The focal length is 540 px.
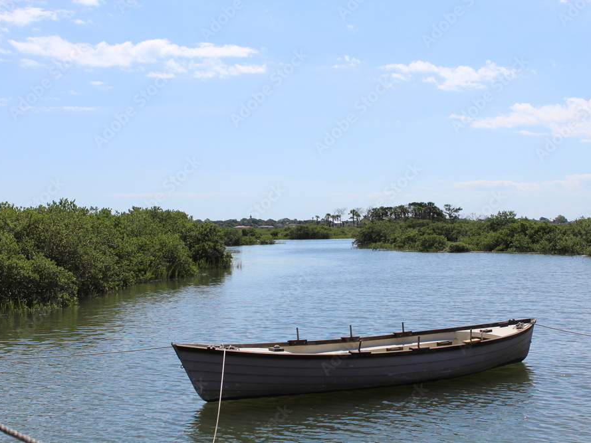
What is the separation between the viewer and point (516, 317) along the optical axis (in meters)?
24.7

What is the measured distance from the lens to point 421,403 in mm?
13329

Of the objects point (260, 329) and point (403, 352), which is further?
point (260, 329)

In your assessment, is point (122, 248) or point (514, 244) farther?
point (514, 244)

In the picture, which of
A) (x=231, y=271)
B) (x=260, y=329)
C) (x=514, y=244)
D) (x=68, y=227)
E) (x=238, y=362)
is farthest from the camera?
(x=514, y=244)

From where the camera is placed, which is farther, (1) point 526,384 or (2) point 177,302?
(2) point 177,302

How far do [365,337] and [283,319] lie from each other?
34.5ft

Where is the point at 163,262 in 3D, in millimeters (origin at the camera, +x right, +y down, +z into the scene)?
(-10548, 3292, 43036)

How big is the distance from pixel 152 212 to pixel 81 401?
44072mm

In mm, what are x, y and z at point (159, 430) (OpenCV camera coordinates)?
(-3007, 4648, 11971)

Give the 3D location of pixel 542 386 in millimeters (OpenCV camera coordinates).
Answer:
(6772, 4515, 14527)

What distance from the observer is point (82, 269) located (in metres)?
31.4

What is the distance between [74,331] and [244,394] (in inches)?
502

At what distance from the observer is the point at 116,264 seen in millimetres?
36570

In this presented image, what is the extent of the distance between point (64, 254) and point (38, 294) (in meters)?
3.05

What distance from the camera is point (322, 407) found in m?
13.0

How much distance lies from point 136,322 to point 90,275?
925cm

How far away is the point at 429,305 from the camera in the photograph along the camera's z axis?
29.0m

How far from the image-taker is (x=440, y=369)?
14351 millimetres

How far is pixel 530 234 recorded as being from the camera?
235 feet

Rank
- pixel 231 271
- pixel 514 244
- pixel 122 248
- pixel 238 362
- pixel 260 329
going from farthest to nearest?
1. pixel 514 244
2. pixel 231 271
3. pixel 122 248
4. pixel 260 329
5. pixel 238 362

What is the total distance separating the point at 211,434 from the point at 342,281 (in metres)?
30.6

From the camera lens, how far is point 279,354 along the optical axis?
1267 centimetres
